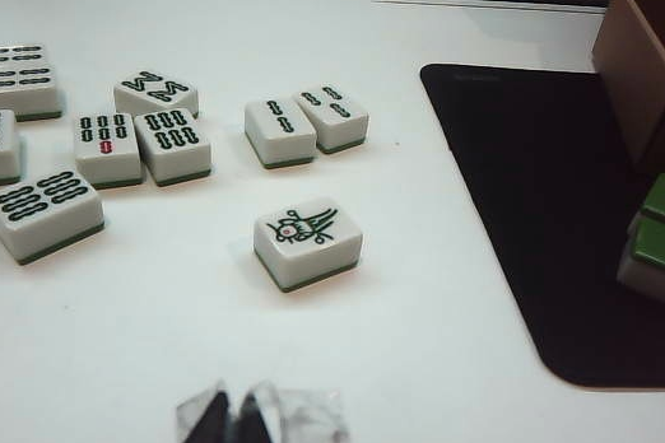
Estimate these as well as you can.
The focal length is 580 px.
Does the ray from the fingers go within 1.2 inches of the tiles? (yes/no)
No
Given the gripper's current pointing direction, how far ahead of the fingertips is the tiles? I need it in inches. Roughly is fine. Write numbers in words.
Six inches
